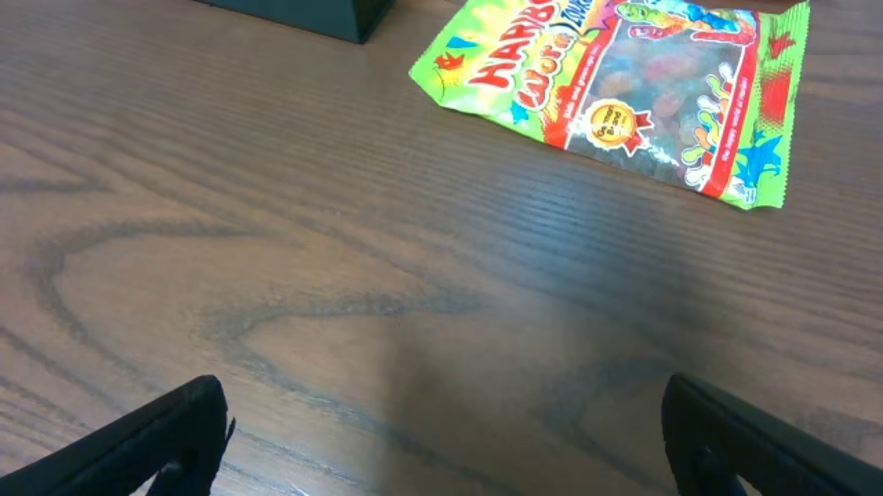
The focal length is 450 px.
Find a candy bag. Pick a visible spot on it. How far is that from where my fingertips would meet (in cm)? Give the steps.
Where the fingertips would meet: at (436, 410), depth ~ 9.5 cm
Candy bag: at (649, 83), depth ~ 22.3 cm
Ahead = object depth - fingertip depth = 22.3 - 9.5 = 12.8 cm
Right of the fingertips ~ 10.7 cm
Down from the fingertips ~ -11.7 cm
Straight-line distance = sqrt(ahead**2 + right**2 + down**2) = sqrt(12.8**2 + 10.7**2 + (-11.7)**2) = 20.4 cm
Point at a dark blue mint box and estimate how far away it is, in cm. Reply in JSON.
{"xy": [338, 22], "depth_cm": 25.8}
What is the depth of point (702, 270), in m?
0.201
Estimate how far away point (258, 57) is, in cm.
26.5
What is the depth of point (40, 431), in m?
0.169
